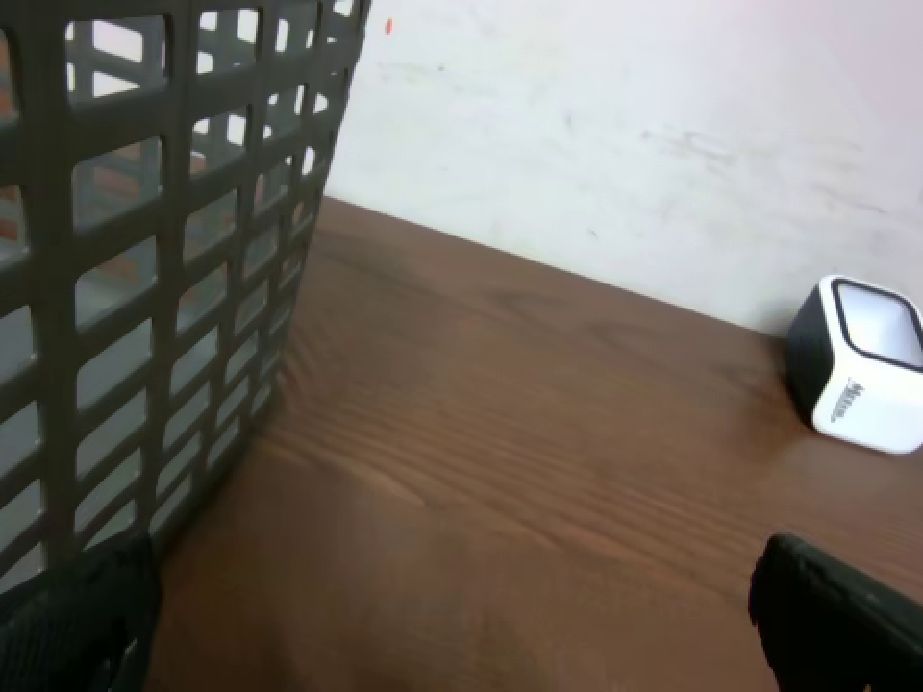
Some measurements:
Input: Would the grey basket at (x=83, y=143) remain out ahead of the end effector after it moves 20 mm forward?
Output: yes
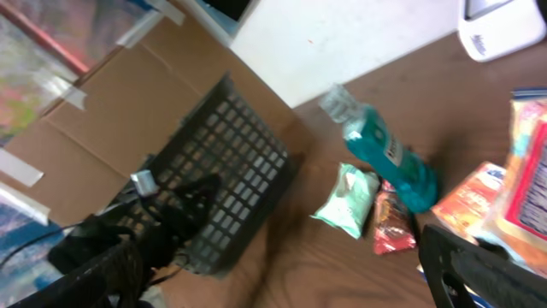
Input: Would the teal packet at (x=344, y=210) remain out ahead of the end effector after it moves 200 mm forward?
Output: yes
